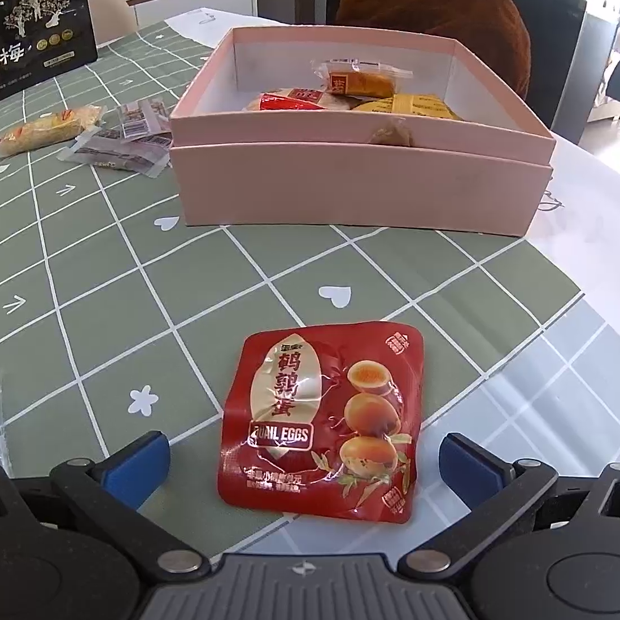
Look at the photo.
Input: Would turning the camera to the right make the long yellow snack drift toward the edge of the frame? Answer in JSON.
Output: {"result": "yes"}
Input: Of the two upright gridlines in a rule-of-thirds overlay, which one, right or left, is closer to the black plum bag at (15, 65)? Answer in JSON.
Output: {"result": "left"}
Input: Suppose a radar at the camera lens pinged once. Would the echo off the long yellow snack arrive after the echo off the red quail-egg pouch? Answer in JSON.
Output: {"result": "yes"}
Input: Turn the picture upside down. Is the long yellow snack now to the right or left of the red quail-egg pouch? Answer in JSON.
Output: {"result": "right"}
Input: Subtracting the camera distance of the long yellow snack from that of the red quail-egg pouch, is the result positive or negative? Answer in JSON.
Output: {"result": "negative"}
